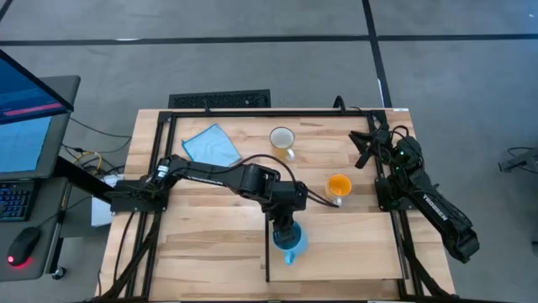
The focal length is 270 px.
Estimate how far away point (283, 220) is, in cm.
71.6
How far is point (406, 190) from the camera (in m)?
0.89
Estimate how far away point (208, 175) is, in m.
0.62
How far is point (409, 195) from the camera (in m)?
0.90
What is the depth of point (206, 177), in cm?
62.2
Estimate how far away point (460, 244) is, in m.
0.79
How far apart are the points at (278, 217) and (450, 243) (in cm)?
53.3
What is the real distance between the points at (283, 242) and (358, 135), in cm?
49.6
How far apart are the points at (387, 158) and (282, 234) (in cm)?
46.1
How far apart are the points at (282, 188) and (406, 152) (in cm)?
44.0
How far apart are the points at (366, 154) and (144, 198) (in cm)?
75.7
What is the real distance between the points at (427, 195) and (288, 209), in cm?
45.6
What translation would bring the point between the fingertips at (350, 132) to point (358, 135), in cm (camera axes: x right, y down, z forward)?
2.7, 0.9, -0.2
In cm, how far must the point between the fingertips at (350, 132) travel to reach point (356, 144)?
4.7
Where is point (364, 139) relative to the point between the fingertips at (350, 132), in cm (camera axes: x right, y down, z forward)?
4.8, 2.4, 0.0
